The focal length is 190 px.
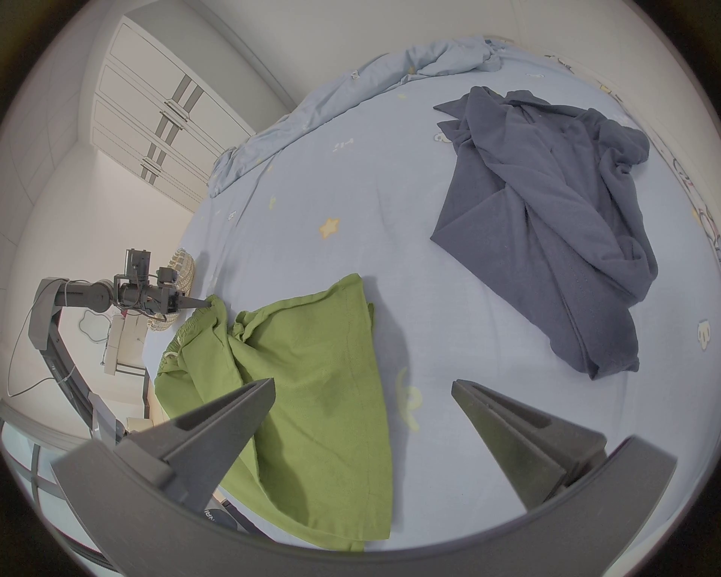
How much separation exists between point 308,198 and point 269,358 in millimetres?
271

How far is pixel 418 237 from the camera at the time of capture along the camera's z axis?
0.647 ft

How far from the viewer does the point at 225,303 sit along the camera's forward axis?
0.328m

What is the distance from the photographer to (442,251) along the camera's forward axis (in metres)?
0.179

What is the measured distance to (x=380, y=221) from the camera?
9.01 inches

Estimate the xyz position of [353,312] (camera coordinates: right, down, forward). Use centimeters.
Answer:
(-0.6, 2.2, 18.0)

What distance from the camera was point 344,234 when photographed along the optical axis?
0.247 meters

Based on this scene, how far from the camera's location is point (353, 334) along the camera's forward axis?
0.172 m

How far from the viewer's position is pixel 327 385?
0.168 metres

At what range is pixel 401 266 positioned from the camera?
7.60 inches

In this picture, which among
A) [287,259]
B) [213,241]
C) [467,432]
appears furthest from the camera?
[213,241]

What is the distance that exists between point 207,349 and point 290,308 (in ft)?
0.597

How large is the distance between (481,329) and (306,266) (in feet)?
0.708

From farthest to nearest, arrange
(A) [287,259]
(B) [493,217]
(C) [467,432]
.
(A) [287,259] > (B) [493,217] > (C) [467,432]

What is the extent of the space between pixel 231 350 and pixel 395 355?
0.712ft

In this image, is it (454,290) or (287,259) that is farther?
(287,259)

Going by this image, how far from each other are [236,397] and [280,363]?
0.144 metres

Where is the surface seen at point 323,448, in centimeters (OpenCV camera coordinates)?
(-3.5, 15.1, 15.0)

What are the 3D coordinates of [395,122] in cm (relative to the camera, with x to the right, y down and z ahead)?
(6.9, -33.1, 31.3)

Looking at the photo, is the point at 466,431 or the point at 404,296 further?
the point at 404,296

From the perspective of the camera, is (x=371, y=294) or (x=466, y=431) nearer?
(x=466, y=431)

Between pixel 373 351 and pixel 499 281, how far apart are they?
11.9 cm

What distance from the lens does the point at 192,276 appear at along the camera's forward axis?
0.460m
